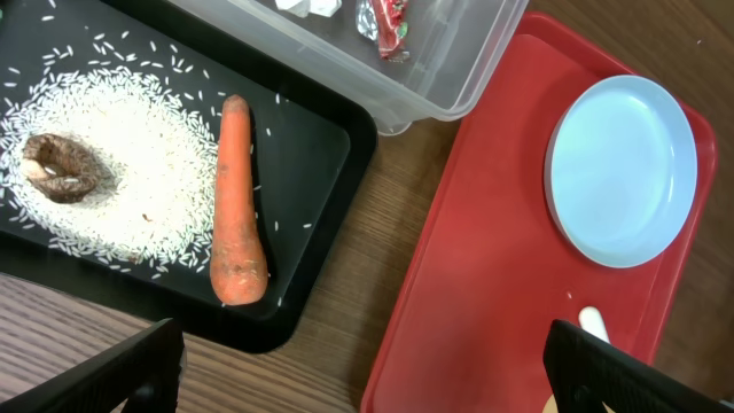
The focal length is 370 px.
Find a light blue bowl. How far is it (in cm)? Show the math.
Position in the image: (621, 158)
Opposite edges: (621, 76), (621, 267)
Span in pixels = 267 − 76 = 191 px
Real span ≈ 18.6 cm
Depth = focal length × real span ÷ span in pixels = 370 × 18.6 ÷ 191 = 36.0 cm
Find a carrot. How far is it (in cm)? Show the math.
Position in the image: (237, 256)
Opposite edges: (221, 121), (242, 303)
Span in pixels = √((242 − 221)² + (303 − 121)²) = 183 px
Real span ≈ 12.7 cm
Depth = focal length × real span ÷ span in pixels = 370 × 12.7 ÷ 183 = 25.7 cm
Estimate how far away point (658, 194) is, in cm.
39.1
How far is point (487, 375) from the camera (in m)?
0.348
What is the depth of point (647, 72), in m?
0.386
